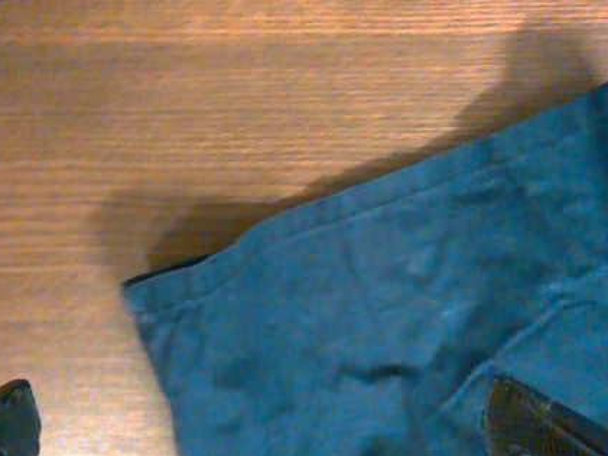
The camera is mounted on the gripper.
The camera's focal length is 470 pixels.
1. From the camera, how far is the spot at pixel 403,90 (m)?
Somewhere near 0.219 metres.
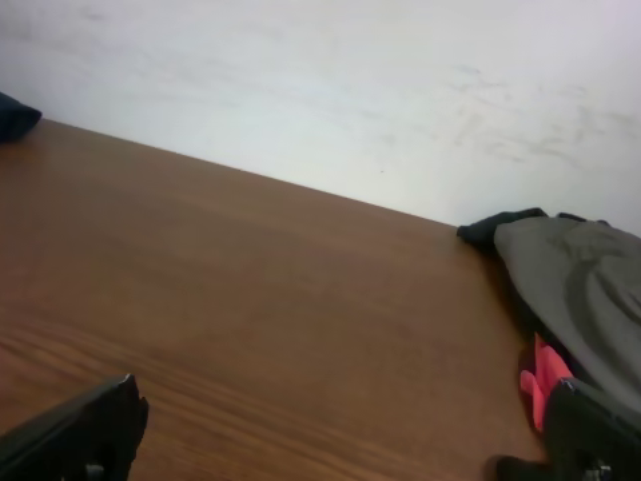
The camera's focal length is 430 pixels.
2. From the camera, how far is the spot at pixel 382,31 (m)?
Somewhere near 0.532 metres.
